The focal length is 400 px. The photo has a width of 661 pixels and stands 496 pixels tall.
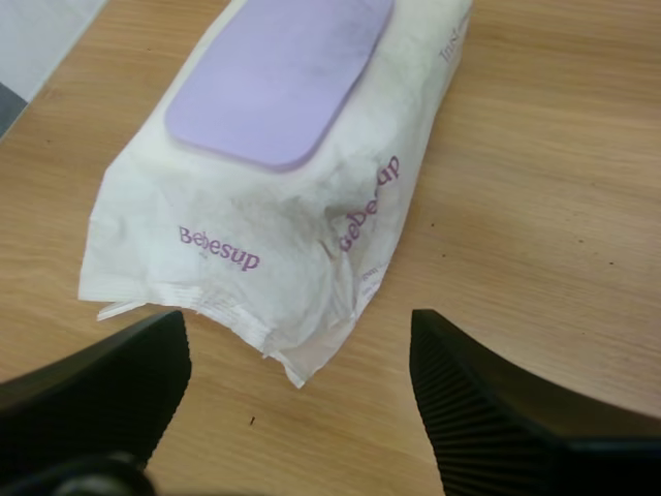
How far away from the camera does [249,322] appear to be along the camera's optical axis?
15.4cm

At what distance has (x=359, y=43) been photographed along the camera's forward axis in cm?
16.5

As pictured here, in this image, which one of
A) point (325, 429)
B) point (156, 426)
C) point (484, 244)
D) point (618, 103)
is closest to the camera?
point (156, 426)

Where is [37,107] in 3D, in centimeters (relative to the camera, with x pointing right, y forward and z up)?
(-20.5, 27.2, 9.5)

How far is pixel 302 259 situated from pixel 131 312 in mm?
117

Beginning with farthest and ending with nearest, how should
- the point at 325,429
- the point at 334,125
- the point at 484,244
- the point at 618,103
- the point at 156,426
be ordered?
the point at 618,103 > the point at 484,244 > the point at 325,429 > the point at 334,125 > the point at 156,426

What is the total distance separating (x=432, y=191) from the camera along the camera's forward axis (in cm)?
22.1

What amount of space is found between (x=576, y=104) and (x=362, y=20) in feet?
0.48

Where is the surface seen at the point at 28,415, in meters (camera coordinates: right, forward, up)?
(-0.047, 0.060, -0.026)

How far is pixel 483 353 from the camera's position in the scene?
83mm

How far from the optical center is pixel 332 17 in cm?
17.4

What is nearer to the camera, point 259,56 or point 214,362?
point 259,56

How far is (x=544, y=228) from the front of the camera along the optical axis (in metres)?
0.21

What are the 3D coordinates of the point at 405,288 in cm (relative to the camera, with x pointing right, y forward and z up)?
(3.4, 20.2, -2.1)

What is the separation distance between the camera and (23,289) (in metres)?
0.22

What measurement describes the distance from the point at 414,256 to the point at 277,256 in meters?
0.09

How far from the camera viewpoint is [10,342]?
20.7 centimetres

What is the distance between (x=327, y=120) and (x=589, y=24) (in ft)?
0.72

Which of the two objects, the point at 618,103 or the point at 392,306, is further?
the point at 618,103

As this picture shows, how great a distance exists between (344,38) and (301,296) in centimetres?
10.8

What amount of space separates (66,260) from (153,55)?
0.16 meters

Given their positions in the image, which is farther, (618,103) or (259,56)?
(618,103)

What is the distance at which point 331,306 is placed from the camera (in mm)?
151
